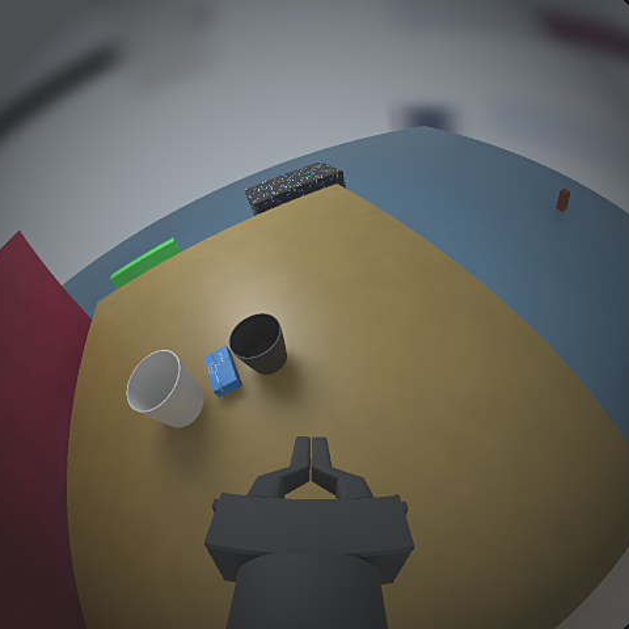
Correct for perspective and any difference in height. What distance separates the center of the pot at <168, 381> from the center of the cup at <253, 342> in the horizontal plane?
16.9 centimetres
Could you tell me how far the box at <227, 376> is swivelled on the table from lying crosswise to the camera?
63 deg
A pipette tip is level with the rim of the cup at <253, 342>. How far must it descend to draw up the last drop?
5.5 centimetres
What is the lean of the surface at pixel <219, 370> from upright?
90 deg
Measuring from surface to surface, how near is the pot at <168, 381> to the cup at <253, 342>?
7.6 centimetres
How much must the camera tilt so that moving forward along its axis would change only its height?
43 deg
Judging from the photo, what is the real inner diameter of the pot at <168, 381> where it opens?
10.2 centimetres
